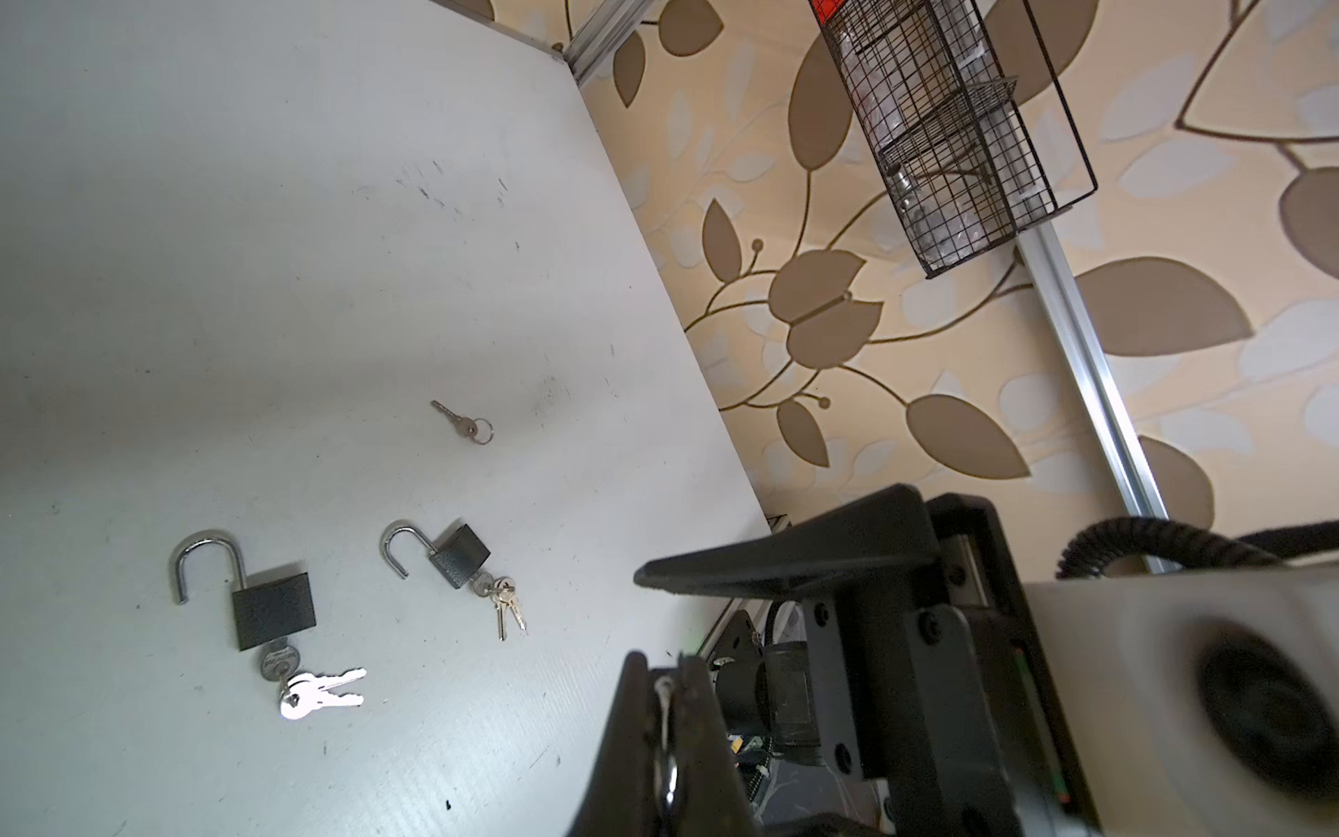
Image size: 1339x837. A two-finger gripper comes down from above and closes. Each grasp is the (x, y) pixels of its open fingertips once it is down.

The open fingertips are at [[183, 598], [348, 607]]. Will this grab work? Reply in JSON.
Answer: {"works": true}

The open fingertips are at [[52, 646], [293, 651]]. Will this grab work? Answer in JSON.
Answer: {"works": false, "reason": "slips"}

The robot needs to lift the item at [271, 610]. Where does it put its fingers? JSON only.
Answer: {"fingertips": [[195, 624], [333, 617]]}

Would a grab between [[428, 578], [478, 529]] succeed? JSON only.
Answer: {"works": true}

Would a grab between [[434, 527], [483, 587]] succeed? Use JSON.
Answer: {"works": true}

